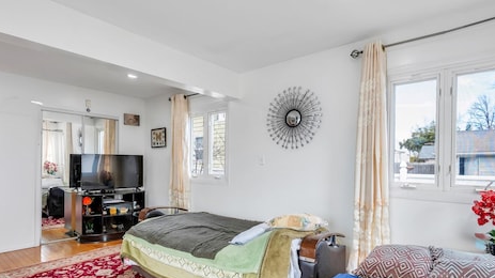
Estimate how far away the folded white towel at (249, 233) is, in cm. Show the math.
Endpoints: (231, 244), (268, 223)
Actual span: about 37.1 cm
Span in pixels = sqrt((268 - 231)^2 + (244 - 223)^2) = 43 px
Focal length: about 290 px
Depth = focal length * actual span / span in pixels = 290 * 37.1 / 43 = 250.2 cm
